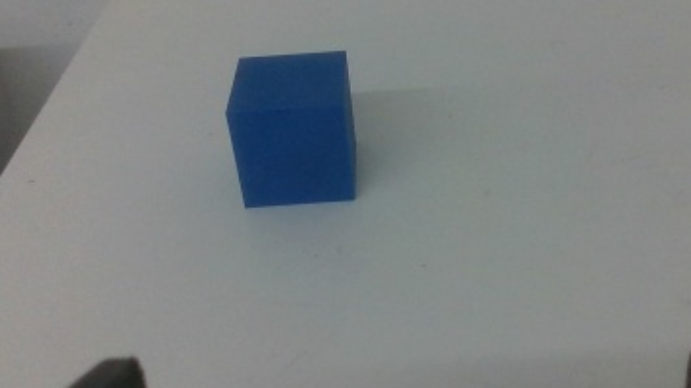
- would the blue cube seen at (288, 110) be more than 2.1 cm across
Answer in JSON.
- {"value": true}
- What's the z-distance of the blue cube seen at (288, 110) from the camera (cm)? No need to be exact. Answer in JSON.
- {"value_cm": 37}
